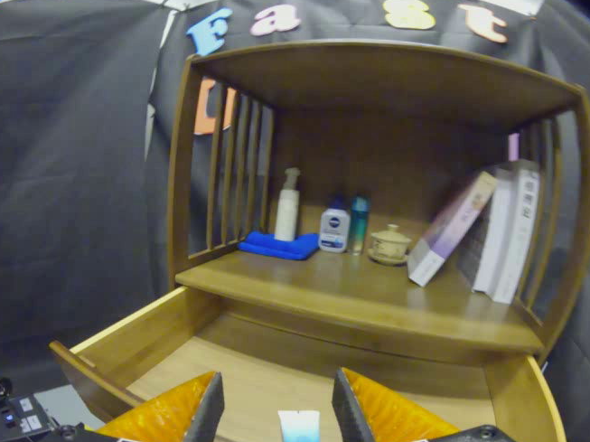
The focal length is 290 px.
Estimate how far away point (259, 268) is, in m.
0.486
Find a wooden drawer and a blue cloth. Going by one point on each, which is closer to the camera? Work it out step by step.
Wooden drawer: at (194, 333), depth ≈ 44.4 cm
Blue cloth: at (259, 243), depth ≈ 57.2 cm
Depths: 44.4 < 57.2
Closer: wooden drawer
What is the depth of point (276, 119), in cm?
61.1
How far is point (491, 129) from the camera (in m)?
0.429
